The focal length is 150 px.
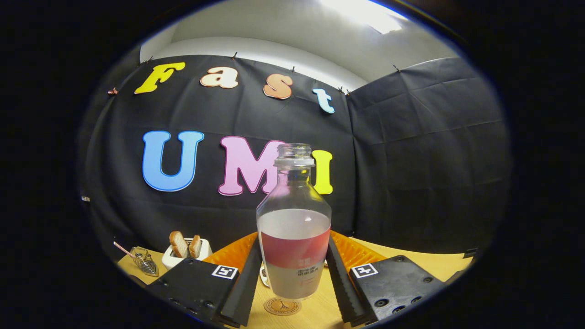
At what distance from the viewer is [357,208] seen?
1.018 metres

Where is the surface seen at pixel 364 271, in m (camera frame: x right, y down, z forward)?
(0.040, 0.068, 0.062)

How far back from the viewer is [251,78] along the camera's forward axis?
0.741 m

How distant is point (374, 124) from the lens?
1.046 m

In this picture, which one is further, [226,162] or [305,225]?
[226,162]

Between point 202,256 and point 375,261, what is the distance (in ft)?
1.223

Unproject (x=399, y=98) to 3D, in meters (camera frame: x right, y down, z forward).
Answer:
(0.809, -0.647, 0.839)

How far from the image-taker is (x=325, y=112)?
1025 mm

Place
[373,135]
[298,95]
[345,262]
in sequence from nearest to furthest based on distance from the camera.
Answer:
[345,262]
[298,95]
[373,135]

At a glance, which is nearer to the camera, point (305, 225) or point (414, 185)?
point (305, 225)

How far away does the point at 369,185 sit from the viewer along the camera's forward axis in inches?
40.46

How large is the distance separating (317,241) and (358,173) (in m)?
1.073

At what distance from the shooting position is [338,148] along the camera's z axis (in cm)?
100.9

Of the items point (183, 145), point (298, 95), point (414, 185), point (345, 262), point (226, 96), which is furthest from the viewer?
point (298, 95)

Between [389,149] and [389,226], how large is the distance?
2.094ft

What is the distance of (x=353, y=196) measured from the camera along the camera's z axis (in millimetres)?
1012

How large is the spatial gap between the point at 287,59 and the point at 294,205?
5.009 feet

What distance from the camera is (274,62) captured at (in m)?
0.929

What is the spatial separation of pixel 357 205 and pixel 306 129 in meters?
0.714

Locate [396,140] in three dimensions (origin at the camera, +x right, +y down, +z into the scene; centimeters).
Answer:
(71.5, -24.9, 89.3)

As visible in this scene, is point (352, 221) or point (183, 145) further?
point (352, 221)

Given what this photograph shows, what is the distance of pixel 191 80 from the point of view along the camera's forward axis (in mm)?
525

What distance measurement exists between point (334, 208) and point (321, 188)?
0.584 feet
